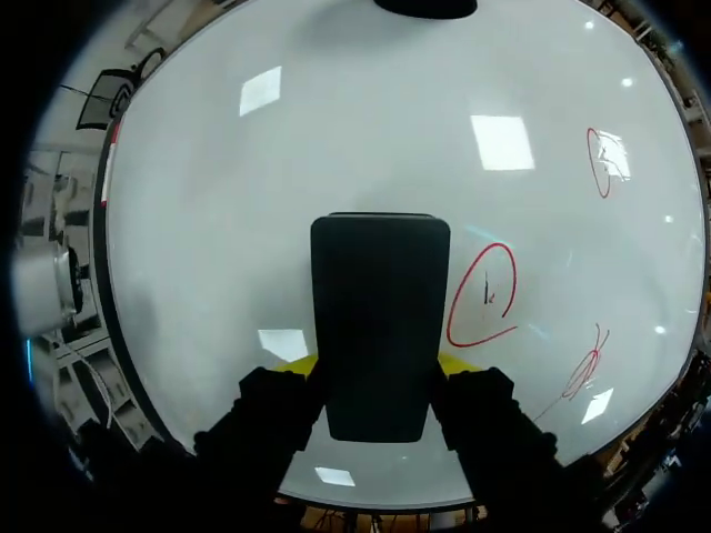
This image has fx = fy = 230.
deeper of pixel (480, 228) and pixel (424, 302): Pixel (480, 228)
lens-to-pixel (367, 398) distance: 95 millimeters
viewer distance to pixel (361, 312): 86 millimeters
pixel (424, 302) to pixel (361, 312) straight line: 24 millimeters
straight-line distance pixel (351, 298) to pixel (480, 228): 71 millimeters
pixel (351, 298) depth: 85 millimeters
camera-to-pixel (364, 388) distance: 93 millimeters
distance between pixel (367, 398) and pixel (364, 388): 6 millimeters
